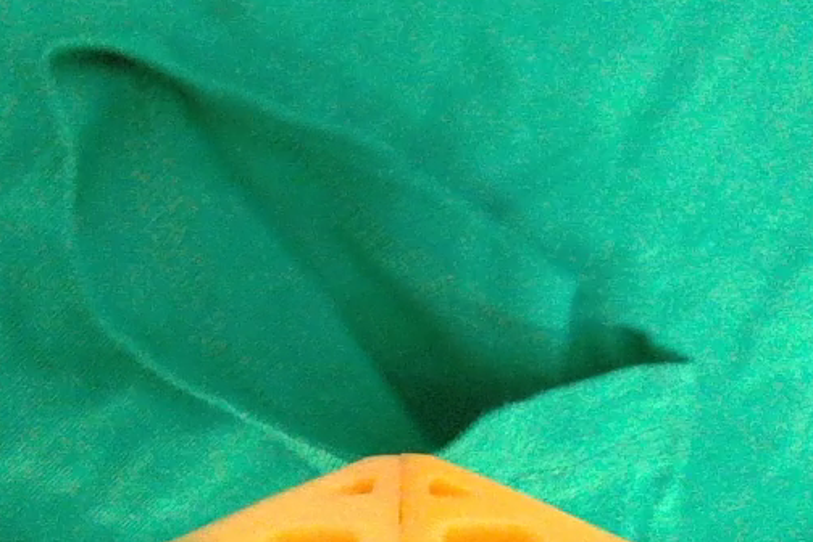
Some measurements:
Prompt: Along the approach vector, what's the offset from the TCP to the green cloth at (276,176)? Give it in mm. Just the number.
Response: 56

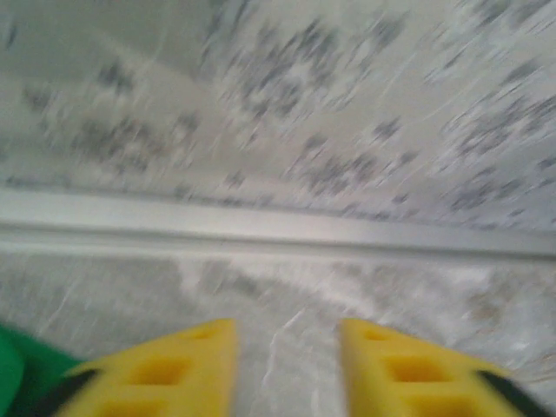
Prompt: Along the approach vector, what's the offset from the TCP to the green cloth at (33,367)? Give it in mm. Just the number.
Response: 30

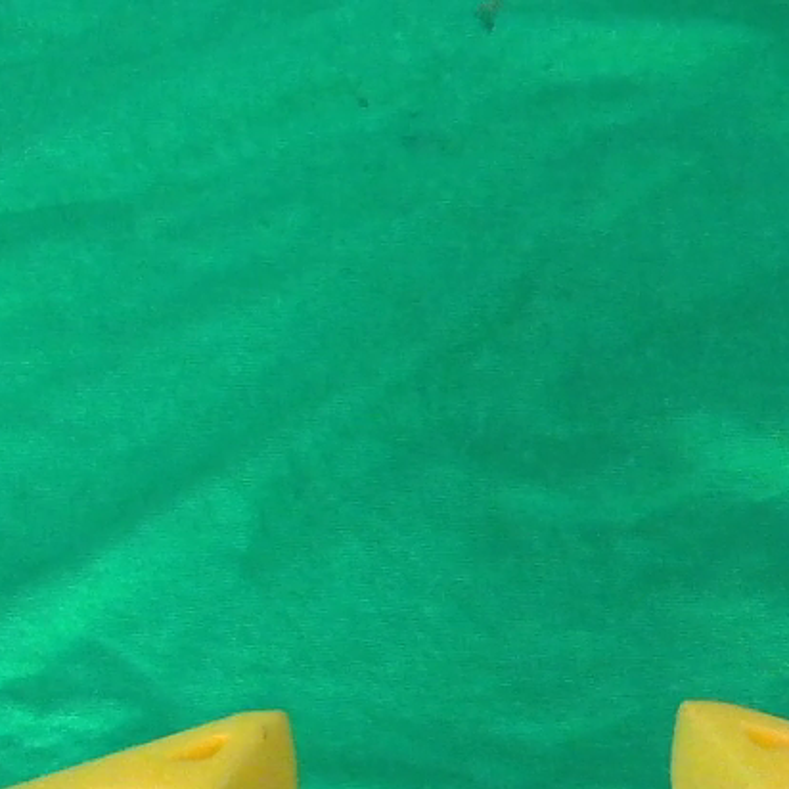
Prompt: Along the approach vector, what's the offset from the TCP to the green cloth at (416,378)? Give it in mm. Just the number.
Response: 85

